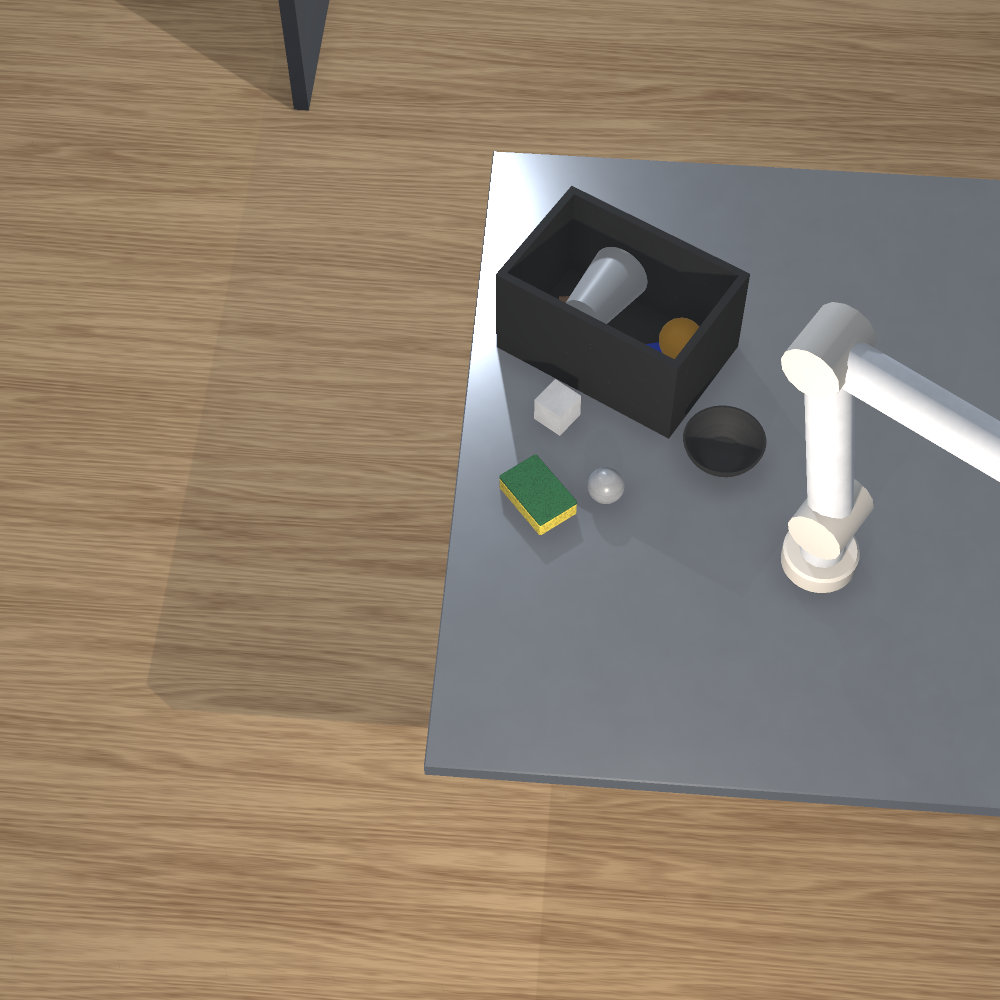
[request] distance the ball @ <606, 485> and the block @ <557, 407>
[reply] 0.15 m
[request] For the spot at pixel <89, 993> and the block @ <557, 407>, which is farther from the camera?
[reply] the spot at pixel <89, 993>
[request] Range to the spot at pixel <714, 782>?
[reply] 2.39 m
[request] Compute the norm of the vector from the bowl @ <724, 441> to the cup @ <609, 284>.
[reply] 0.28 m
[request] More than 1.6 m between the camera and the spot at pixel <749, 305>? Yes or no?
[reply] yes
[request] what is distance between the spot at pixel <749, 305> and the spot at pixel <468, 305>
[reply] 1.12 m
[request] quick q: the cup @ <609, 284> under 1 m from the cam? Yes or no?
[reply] no
